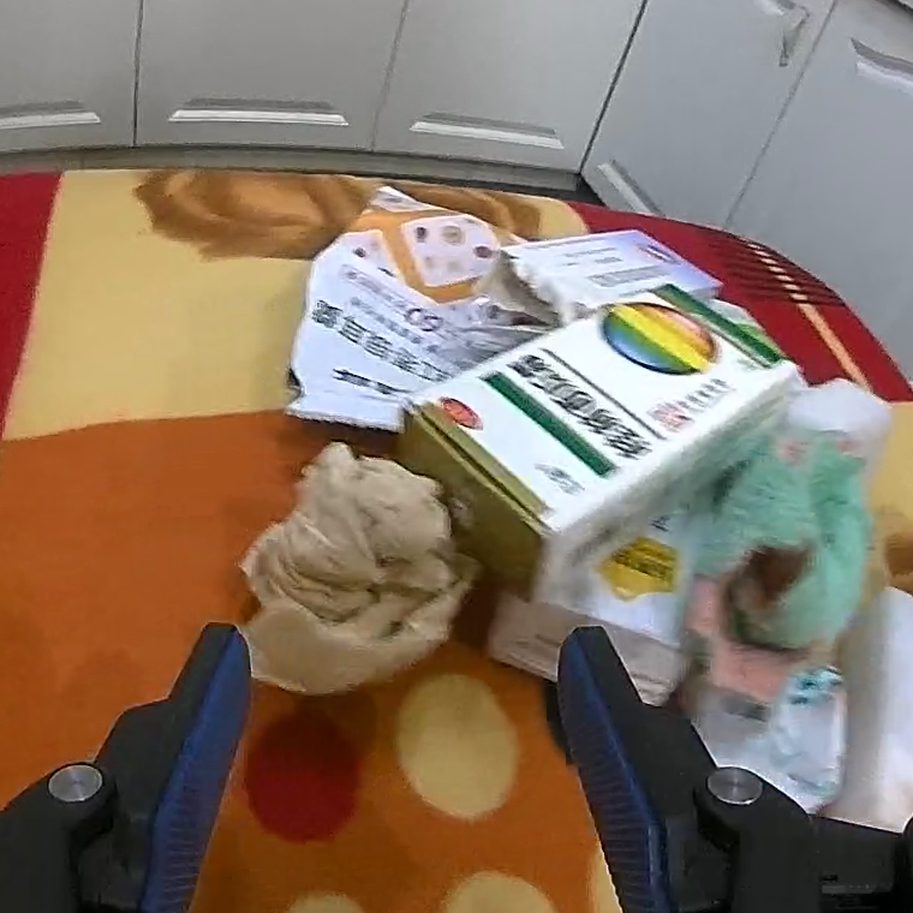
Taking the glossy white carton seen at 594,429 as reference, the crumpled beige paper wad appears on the left side in the photo.
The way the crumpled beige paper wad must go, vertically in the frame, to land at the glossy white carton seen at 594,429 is up.
